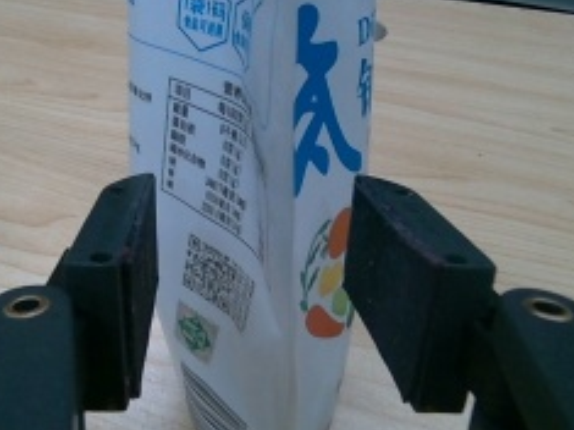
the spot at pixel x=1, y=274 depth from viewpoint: 205 millimetres
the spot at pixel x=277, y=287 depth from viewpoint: 103 millimetres
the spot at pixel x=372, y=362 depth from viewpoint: 192 millimetres
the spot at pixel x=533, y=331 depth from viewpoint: 69 millimetres
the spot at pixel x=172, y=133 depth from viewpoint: 94 millimetres
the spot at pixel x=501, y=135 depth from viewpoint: 302 millimetres
